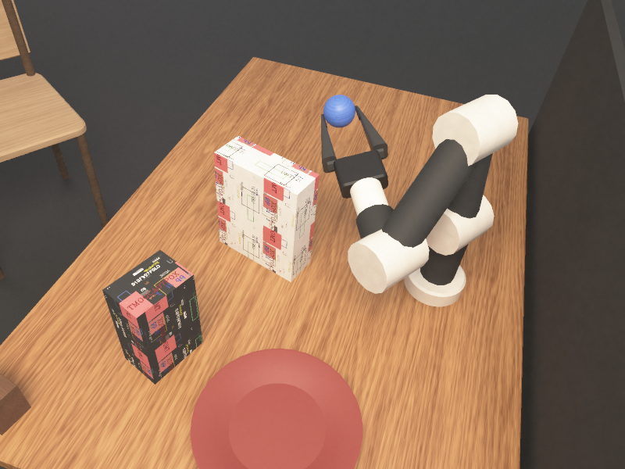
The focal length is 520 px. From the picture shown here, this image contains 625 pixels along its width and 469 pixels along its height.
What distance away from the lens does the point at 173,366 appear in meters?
0.76

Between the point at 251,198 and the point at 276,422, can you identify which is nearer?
the point at 276,422

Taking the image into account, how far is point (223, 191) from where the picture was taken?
85.4 centimetres

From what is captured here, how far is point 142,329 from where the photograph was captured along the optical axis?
65.1cm

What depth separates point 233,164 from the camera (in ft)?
2.62

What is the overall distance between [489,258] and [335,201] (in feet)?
1.03

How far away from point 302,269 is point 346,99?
0.30 meters

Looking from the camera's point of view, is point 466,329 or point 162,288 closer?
point 162,288

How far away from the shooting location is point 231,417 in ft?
2.35

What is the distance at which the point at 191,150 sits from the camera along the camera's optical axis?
1133 millimetres

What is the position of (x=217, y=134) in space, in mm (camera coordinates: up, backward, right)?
(226, -1181, -215)

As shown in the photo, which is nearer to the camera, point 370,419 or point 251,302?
point 370,419

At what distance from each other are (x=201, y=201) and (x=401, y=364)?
1.625ft

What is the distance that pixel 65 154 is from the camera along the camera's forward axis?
2.24m

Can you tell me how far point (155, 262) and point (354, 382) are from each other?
1.099ft

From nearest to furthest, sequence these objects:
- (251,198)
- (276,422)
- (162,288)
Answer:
(162,288) < (276,422) < (251,198)

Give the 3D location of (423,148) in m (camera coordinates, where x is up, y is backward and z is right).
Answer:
(0.200, -1.205, 0.256)

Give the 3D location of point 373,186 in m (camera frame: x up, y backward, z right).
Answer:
(0.072, -0.776, 0.090)

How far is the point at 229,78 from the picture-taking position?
9.172 feet

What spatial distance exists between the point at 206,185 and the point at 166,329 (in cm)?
42.6

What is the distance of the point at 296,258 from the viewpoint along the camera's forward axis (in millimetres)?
865

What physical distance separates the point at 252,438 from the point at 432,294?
0.36 m

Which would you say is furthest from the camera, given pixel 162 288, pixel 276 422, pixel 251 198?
pixel 251 198
